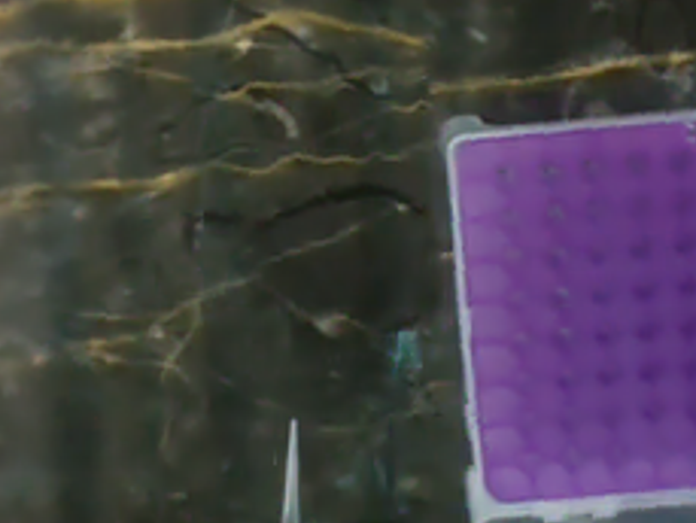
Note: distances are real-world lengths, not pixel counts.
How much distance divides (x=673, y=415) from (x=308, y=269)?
93 mm

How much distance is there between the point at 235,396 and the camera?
1.123ft

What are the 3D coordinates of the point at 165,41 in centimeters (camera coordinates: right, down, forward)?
(-4.4, -5.3, 32.4)

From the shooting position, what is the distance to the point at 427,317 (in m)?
0.34

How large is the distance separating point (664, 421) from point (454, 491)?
0.07 metres

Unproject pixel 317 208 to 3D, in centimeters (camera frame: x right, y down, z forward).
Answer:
(-0.7, -1.3, 33.3)

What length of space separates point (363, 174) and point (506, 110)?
3.7cm

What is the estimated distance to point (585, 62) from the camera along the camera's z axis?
325 millimetres

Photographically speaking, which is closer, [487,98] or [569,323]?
[569,323]

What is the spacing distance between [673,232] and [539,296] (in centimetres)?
3.1

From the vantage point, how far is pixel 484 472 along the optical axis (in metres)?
0.30

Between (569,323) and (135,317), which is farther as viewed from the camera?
(135,317)

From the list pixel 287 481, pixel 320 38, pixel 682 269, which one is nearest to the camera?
pixel 682 269

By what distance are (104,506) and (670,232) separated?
15.7cm

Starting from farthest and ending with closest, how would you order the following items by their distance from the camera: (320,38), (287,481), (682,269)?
1. (287,481)
2. (320,38)
3. (682,269)

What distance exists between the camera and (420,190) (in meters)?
0.33

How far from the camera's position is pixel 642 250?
289mm

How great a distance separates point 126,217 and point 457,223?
90 mm

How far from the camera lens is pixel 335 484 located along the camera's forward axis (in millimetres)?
347

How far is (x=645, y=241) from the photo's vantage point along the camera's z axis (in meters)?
0.29

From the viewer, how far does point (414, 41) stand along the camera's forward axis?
1.064 ft

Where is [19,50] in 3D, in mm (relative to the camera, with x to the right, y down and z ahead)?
(-79, -51, 325)
